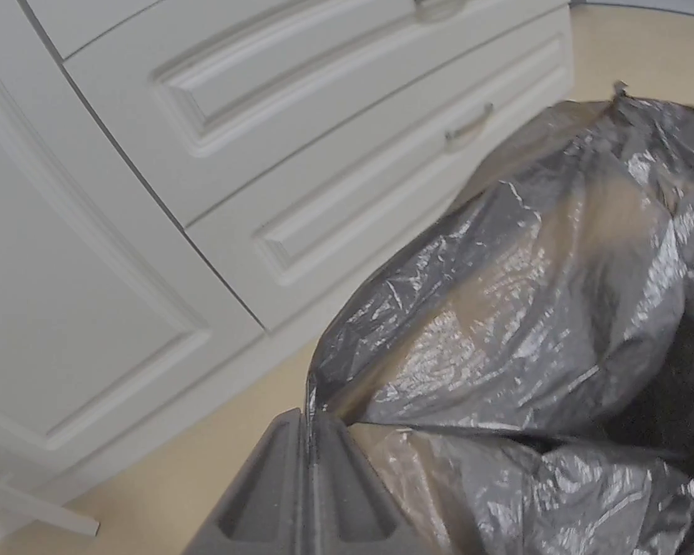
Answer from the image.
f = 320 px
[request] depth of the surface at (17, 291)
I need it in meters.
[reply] 0.210 m
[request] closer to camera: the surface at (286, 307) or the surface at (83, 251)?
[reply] The surface at (83, 251)
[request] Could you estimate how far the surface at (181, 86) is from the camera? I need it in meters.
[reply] 0.218 m
